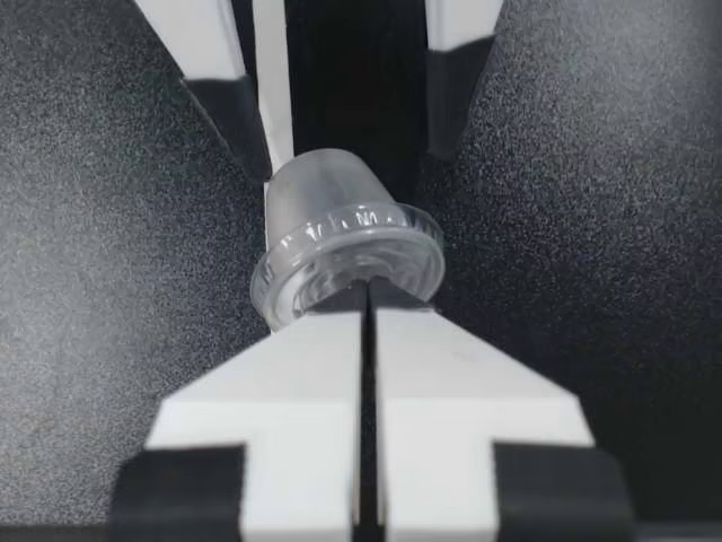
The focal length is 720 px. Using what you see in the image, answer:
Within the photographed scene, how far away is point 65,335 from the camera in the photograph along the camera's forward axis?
18.9 centimetres

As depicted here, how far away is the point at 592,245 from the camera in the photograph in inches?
7.47

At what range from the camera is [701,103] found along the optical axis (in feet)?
0.648

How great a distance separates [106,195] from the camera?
197 millimetres

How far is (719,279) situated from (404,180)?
0.086 meters

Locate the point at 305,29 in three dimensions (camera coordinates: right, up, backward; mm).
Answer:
(-15, 72, -206)

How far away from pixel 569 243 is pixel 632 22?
6.8cm

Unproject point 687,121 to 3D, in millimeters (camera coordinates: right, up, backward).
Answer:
(90, 44, -196)

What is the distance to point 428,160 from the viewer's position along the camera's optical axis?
0.197m

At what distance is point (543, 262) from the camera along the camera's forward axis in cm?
18.9

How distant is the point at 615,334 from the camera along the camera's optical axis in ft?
0.605

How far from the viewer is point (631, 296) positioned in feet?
0.612

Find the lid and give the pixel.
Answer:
[348,251]

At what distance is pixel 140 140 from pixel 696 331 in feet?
0.516
